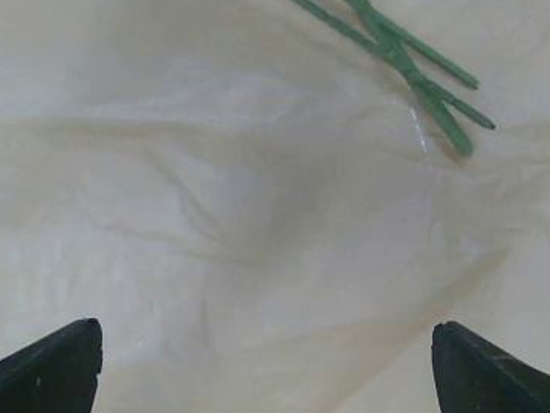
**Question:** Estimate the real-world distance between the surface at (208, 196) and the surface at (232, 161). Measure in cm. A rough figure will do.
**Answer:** 2 cm

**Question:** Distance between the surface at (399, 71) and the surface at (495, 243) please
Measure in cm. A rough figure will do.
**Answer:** 11 cm

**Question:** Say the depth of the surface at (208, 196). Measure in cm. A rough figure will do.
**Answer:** 32 cm

